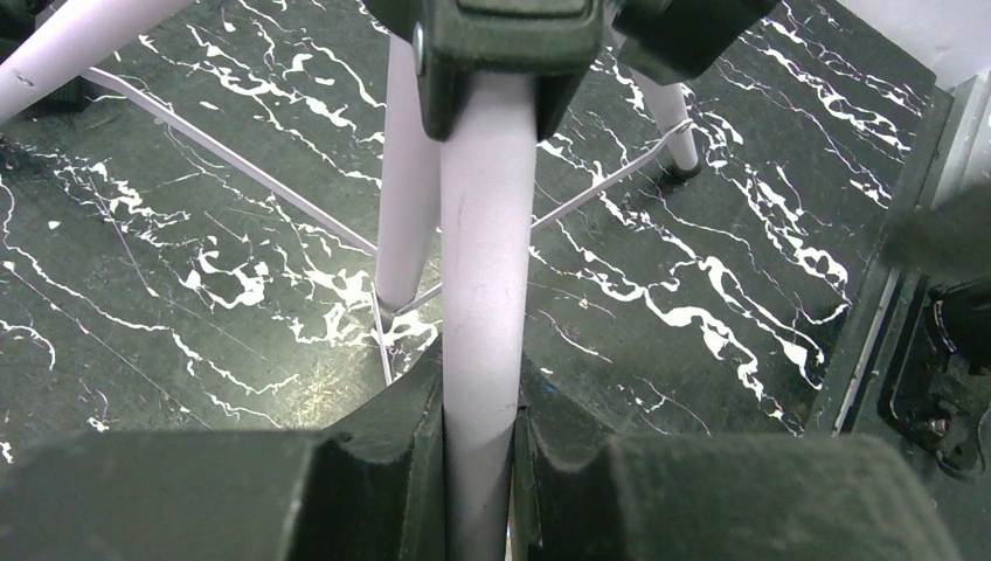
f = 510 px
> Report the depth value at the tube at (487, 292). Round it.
Its depth is about 7 cm.
